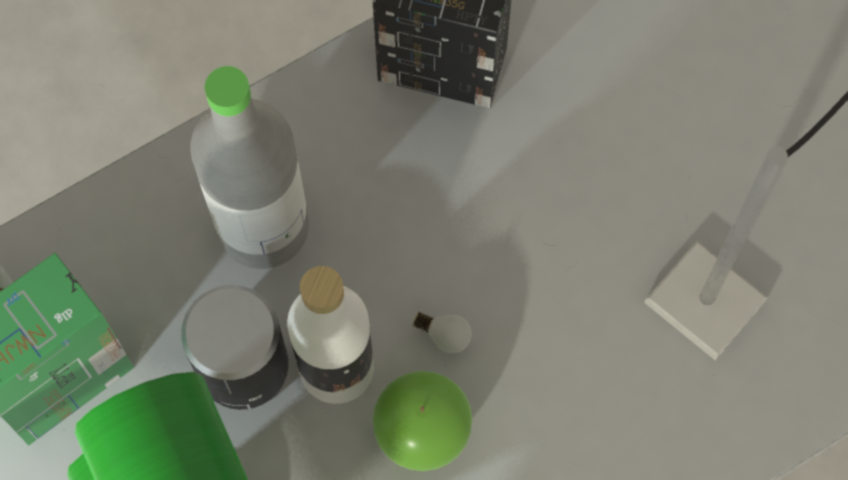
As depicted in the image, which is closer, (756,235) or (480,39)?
(480,39)

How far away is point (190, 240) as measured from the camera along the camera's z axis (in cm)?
160.3

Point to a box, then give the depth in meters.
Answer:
(442, 46), 1.539 meters

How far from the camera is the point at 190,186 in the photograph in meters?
1.617

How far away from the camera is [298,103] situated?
64.55 inches

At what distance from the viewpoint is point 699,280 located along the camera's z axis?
1576mm

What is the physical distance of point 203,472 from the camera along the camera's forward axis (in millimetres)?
1235

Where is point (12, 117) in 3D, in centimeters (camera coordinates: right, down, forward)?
(-50.2, -14.9, 238.1)

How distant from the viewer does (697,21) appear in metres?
1.661

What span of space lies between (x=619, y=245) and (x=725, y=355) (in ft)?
0.408

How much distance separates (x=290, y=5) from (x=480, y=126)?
0.844m

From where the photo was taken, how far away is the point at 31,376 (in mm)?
1423

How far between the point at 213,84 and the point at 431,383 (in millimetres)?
316

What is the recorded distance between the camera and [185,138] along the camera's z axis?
163.0cm

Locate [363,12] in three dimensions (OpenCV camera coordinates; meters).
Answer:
(-0.075, -0.282, 2.422)

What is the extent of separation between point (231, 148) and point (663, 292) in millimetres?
395

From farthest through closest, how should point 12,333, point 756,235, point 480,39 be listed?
point 756,235
point 480,39
point 12,333

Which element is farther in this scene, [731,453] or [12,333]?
[731,453]
